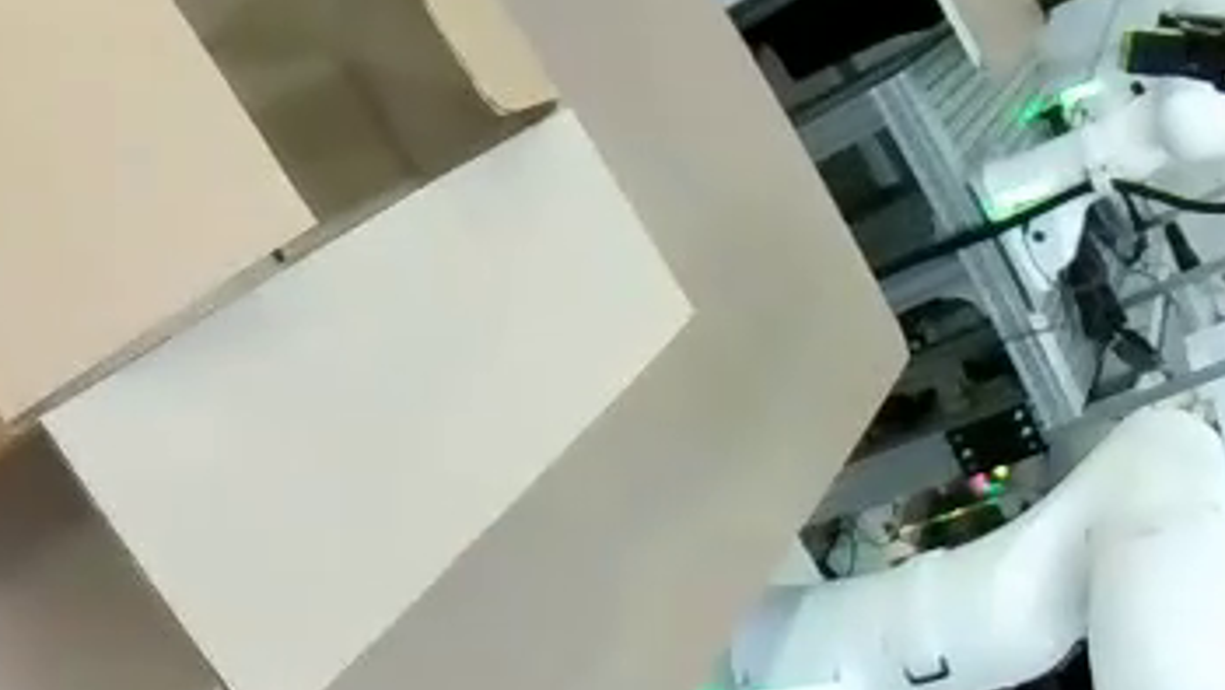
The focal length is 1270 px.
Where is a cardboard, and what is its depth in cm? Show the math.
Pixel: (306, 453)
Opposite edges: (304, 265), (486, 526)
Size in the image = sqrt((486 - 304)^2 + (526 - 265)^2) = 318 px
Actual size ≈ 11.8 cm
Depth = focal length * actual size / size in the image = 1270 * 11.8 / 318 = 47.1 cm
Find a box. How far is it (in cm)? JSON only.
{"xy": [36, 47], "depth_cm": 38.3}
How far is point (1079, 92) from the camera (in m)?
2.27
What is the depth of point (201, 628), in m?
0.38
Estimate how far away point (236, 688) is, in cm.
38.1
